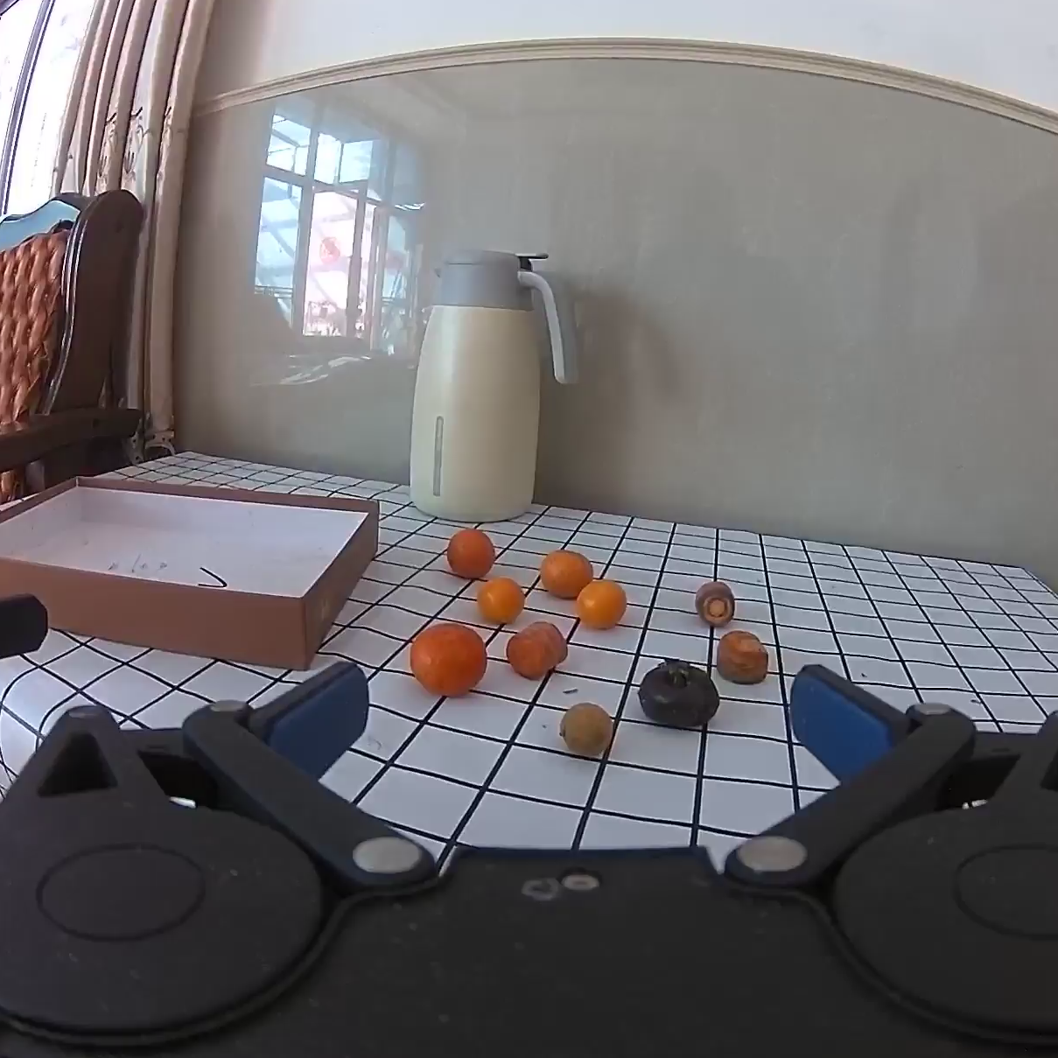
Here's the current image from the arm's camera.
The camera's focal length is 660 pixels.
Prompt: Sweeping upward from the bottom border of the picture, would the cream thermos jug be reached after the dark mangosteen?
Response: Yes

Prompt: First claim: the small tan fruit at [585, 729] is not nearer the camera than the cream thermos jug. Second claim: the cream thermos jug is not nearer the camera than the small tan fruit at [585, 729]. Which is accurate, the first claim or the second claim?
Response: The second claim

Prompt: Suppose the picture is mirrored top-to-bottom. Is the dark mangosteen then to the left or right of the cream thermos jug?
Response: Right

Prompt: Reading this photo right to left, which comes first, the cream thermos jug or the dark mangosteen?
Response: The dark mangosteen

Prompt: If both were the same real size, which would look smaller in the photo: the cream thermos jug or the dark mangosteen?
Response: The cream thermos jug

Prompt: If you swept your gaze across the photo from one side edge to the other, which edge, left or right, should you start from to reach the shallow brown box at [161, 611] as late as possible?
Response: Right

